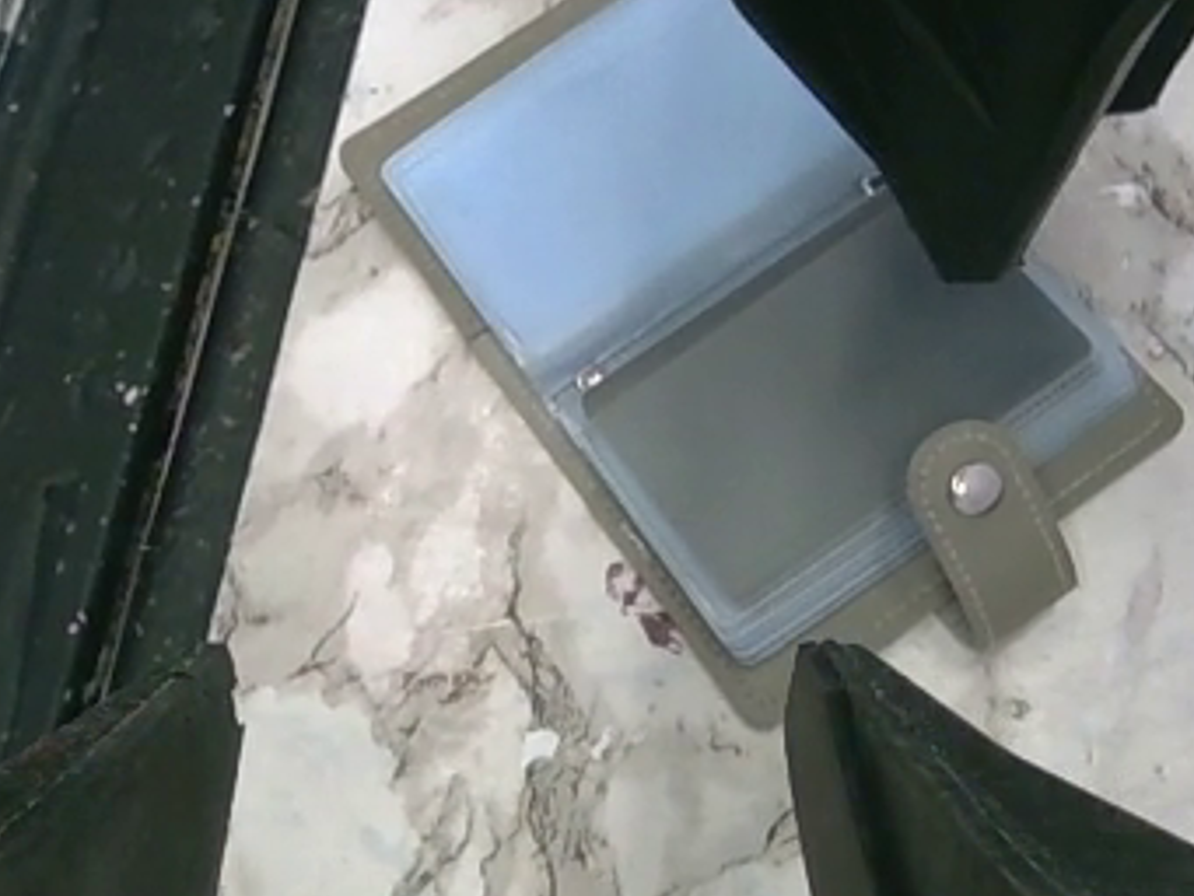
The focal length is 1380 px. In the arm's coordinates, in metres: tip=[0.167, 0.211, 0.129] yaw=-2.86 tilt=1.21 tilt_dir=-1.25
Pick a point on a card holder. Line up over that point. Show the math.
Card holder: pixel (649, 229)
Going straight down, the gripper lands at: (619, 812)
Offset right in the image ≈ 0.011 m
Offset up in the image ≈ 0.118 m
Image right, in the arm's axes = (cos(yaw), sin(yaw)) = (cos(-2.86), sin(-2.86)) = (-0.961, -0.278)
Image up, in the arm's axes = (-sin(yaw), cos(yaw)) = (0.278, -0.961)
Move = offset right * image right + offset up * image up = 0.011 * (-0.961, -0.278) + 0.118 * (0.278, -0.961) = (0.022, -0.116) m
New position = tip + move = (0.167, 0.211) + (0.022, -0.116) = (0.189, 0.095) m
Distance to move = sqrt(0.022^2 + (-0.116)^2) = 0.118 m
Lined up before moving (within 0.02 m)? 0.118 >= 0.02, so no
